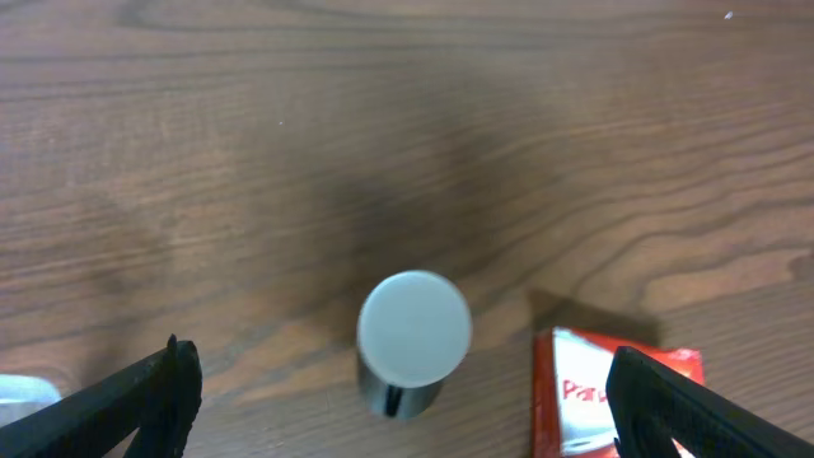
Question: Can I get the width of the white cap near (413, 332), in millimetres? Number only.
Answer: 30

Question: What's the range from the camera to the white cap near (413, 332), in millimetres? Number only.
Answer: 107

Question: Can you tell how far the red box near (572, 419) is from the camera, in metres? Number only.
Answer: 0.176

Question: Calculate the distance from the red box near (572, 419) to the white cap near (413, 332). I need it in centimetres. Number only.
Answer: 11.2

